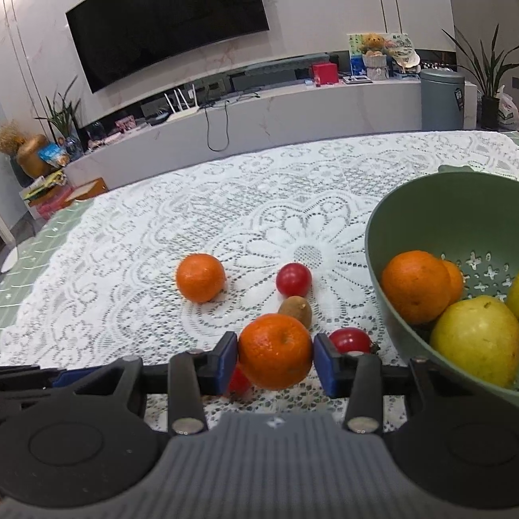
How wide does the loose orange at (201, 277) measure?

0.046 meters

Checking: how far is the green colander bowl at (480, 207) from my camera right now?

0.215 meters

